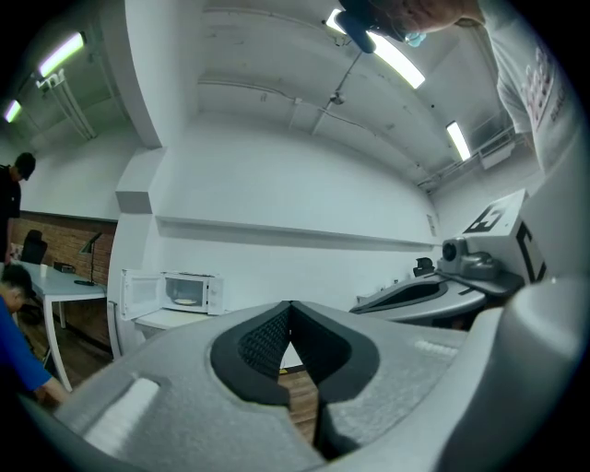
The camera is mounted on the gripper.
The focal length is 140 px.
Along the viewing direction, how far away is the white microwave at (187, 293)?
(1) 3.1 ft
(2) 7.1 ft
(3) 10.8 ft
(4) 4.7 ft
1
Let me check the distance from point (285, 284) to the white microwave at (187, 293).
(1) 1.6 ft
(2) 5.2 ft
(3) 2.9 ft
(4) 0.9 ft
3
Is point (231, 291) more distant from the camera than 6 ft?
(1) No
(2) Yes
1
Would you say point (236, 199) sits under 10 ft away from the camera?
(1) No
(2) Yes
2
